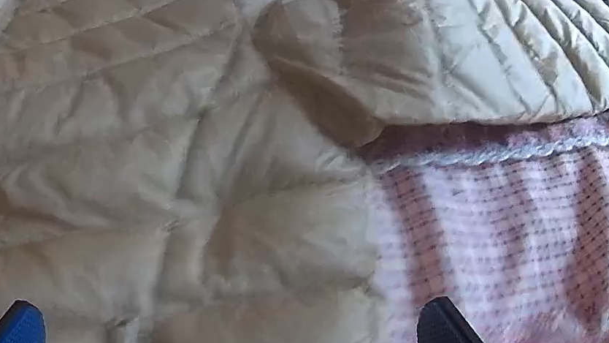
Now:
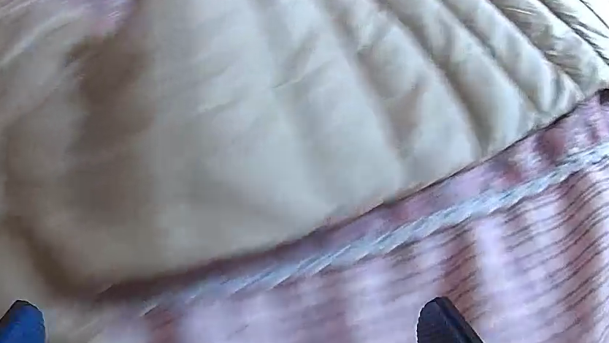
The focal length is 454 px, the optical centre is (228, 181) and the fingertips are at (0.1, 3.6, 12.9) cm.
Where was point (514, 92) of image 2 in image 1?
out of view
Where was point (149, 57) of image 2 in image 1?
out of view
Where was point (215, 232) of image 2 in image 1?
[461, 104]
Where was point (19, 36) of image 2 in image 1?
out of view
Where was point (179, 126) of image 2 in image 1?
[435, 30]
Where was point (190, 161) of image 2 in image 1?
[445, 54]
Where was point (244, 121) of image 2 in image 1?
[467, 41]
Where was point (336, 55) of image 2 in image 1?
[501, 21]
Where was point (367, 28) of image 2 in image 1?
[516, 9]
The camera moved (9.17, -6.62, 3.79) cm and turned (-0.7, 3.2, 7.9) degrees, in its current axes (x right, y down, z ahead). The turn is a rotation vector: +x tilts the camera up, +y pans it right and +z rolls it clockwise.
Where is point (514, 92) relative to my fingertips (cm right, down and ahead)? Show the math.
Match in image 1: out of view, so can't triangulate
Estimated depth ≈ 20.1 cm
Right of the camera ≈ 15.0 cm
Down from the camera ≈ -4.7 cm
From the fingertips = (right, down, depth) - fingertips = (15.0, -4.7, 20.1) - (0.1, 3.6, 12.9) = (14.9, -8.3, 7.2) cm
Between the fingers? no
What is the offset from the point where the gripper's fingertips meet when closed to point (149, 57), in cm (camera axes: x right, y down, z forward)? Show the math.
Match in image 1: out of view, so can't triangulate
Estimated depth ≈ 16.7 cm
Right of the camera ≈ -3.0 cm
Down from the camera ≈ -4.7 cm
From the fingertips = (right, down, depth) - fingertips = (-3.0, -4.7, 16.7) - (0.1, 3.6, 12.9) = (-3.1, -8.3, 3.8) cm
Between the fingers? no
